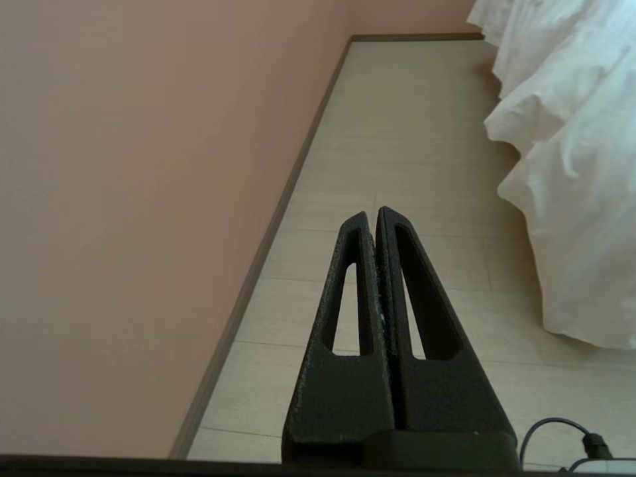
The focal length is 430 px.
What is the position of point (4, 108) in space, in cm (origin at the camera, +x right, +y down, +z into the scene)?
(-27.8, -11.5, 39.4)

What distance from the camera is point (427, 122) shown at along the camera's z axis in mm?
1727

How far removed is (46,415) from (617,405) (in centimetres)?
87.1

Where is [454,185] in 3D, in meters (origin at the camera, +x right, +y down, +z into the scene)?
(0.432, -0.166, 1.336)

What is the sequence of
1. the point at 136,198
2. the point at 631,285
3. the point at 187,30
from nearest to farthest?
the point at 136,198
the point at 631,285
the point at 187,30

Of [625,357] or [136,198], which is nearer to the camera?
[136,198]

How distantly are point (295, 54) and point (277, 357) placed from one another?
942 millimetres

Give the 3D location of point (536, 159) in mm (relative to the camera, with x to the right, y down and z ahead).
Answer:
(363, -131, 698)

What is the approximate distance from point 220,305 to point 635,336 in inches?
28.78

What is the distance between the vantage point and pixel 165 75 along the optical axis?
0.65m

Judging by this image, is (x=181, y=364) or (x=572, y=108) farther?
(x=181, y=364)

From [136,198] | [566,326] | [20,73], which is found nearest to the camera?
[20,73]

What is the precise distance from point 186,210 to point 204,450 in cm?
41.1

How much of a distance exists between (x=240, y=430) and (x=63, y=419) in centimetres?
34.5

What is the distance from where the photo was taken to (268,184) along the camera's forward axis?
3.760ft

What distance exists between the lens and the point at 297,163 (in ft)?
4.71

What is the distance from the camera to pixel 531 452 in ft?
2.26

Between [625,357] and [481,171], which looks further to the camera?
[481,171]

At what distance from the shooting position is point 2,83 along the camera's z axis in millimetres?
390

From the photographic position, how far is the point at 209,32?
78.0cm

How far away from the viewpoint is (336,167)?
1.48m

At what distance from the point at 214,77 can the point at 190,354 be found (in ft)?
1.65

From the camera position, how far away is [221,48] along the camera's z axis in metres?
0.83
